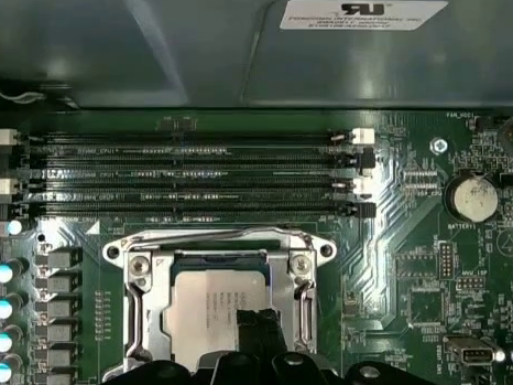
Query: How wide is the round coin battery from the gripper's point of view in centimeters?
Result: Around 2.3 cm, I'd say.
Query: Report the point-to-point distance between the round coin battery seen at (475, 198) and the cpu cover seen at (137, 301). (Unit: centimeters)
Result: The distance is about 15.4 cm.
